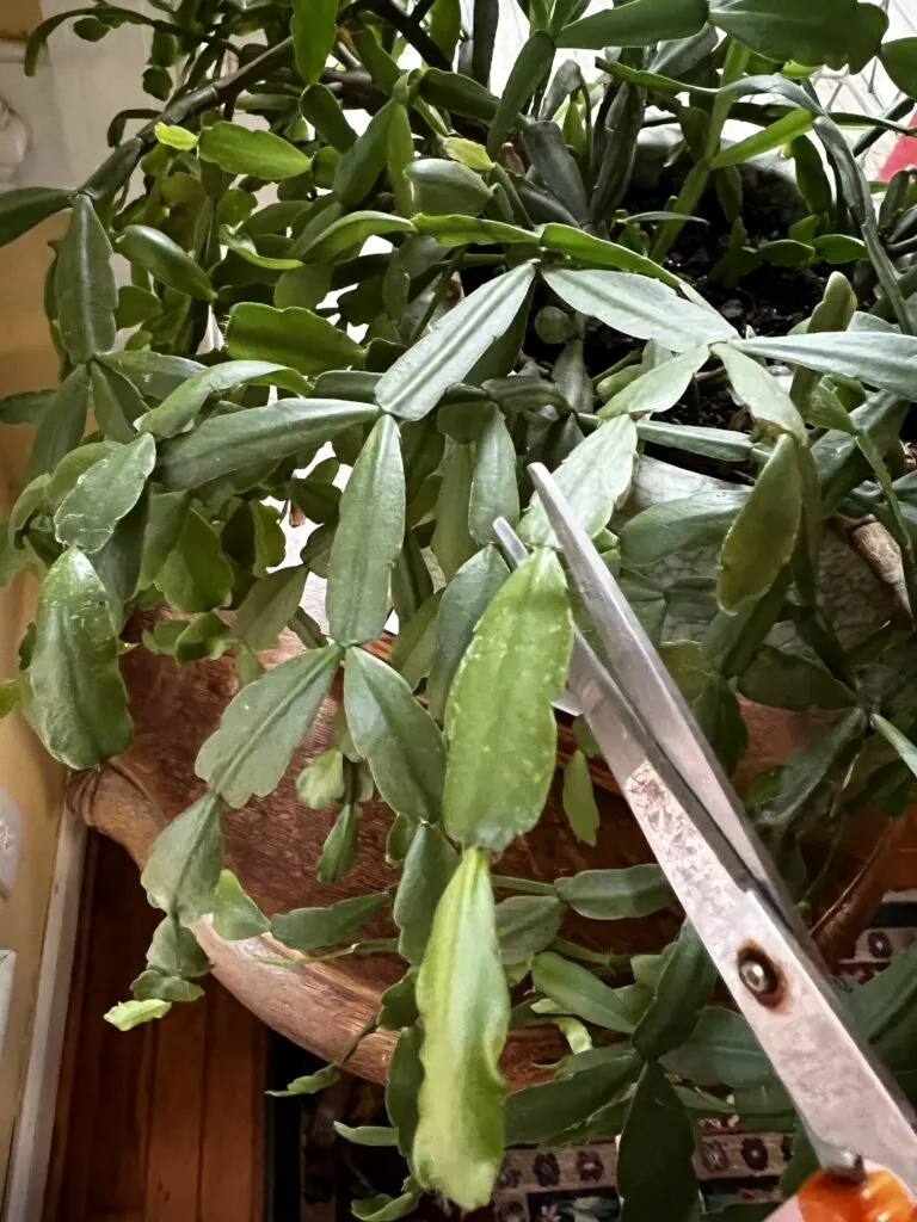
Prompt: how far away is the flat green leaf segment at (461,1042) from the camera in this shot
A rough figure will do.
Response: Estimated at 19 cm.

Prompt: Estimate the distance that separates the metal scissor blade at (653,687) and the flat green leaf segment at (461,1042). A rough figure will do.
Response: Just about 6 cm.

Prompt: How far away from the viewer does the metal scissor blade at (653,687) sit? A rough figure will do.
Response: The depth is 21 cm.

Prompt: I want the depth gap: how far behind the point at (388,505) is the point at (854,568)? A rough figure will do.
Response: By about 7 cm.

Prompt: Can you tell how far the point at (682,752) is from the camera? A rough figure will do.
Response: Estimated at 21 cm.

